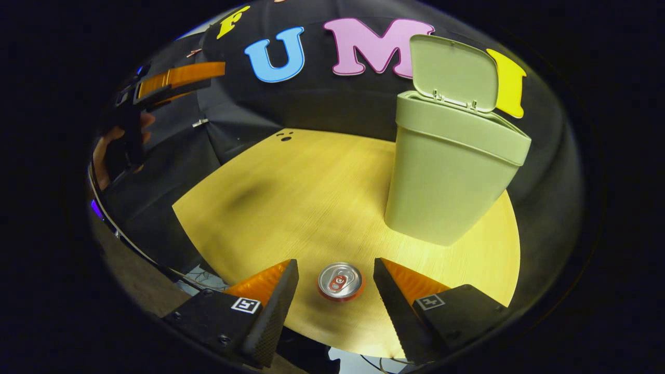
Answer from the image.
Prompt: Is pixel (283, 236) farther from the camera than pixel (353, 84)? Return a boolean.
Response: false

Prompt: Estimate the distance from the camera to pixel (420, 182). Give it in inches.
Response: ~8.7 inches

Prompt: is pixel (212, 225) closer than 9 inches to the camera
Return a boolean.
Response: false

Prompt: quick q: pixel (377, 140) under 16 inches from the cam? Return a boolean.
Response: false

